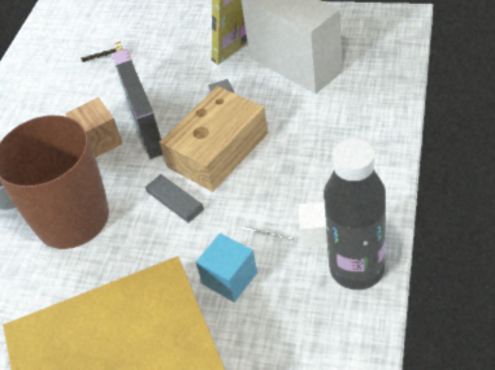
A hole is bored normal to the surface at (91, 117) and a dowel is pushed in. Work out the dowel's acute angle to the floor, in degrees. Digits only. 90
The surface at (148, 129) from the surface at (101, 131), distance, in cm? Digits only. 5.8
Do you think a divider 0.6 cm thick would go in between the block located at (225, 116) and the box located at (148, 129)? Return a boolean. true
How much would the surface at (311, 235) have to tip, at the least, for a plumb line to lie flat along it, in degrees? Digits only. 0
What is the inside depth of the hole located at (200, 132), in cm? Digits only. 0.9
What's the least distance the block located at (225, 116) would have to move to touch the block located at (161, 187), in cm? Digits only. 1.5
